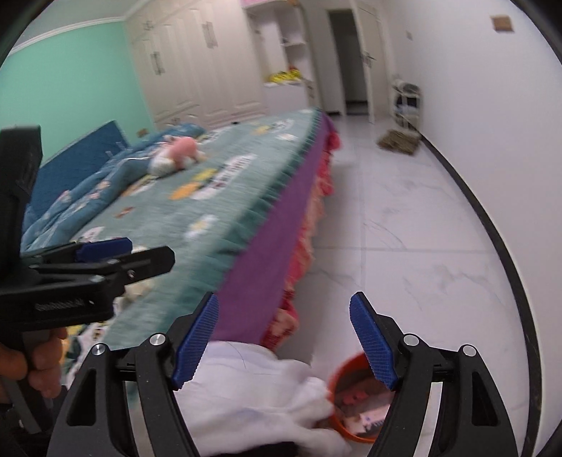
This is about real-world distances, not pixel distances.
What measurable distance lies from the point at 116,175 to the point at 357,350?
1.34 metres

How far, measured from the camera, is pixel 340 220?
116.4cm

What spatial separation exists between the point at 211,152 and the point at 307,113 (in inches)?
23.98

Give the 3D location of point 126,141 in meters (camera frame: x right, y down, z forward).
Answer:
(-1.792, -1.046, 1.976)

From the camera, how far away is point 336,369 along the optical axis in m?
0.59

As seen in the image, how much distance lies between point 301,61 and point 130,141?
2244 millimetres

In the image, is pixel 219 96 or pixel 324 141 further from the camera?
pixel 219 96

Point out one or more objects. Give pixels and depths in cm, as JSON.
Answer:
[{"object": "purple skirt", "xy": [267, 247], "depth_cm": 44.3}]

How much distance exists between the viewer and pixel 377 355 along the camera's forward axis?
2.87 inches

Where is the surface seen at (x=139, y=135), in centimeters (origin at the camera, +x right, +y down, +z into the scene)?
(-180.1, -121.7, 223.2)

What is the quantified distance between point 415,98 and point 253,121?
1.77m

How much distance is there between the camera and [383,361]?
68 millimetres

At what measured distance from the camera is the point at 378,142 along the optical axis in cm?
188.1

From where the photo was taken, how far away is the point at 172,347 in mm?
69

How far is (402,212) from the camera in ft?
3.66

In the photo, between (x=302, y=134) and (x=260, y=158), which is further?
(x=302, y=134)

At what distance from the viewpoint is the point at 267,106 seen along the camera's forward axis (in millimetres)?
2031

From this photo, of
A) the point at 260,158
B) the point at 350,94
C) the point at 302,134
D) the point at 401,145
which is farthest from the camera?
the point at 350,94
